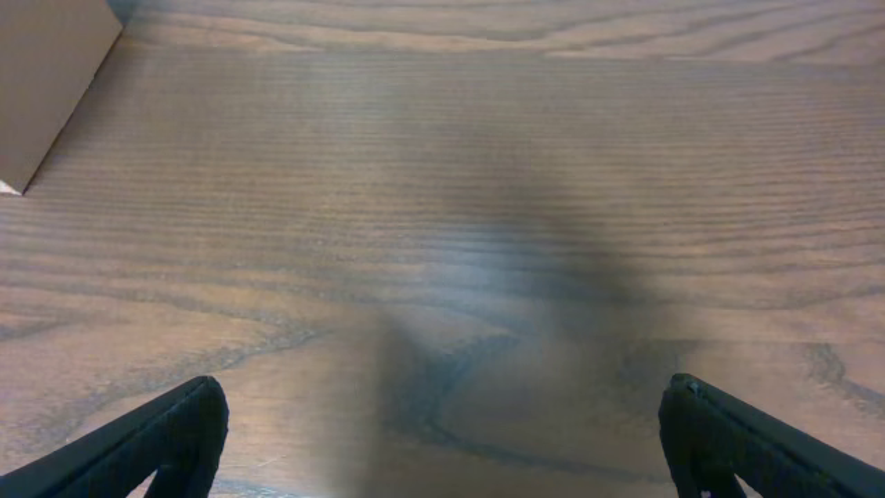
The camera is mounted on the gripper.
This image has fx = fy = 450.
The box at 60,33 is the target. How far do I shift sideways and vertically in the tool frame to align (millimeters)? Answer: Left: 212 millimeters / up: 76 millimeters
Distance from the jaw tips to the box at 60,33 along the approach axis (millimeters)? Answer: 202 millimeters
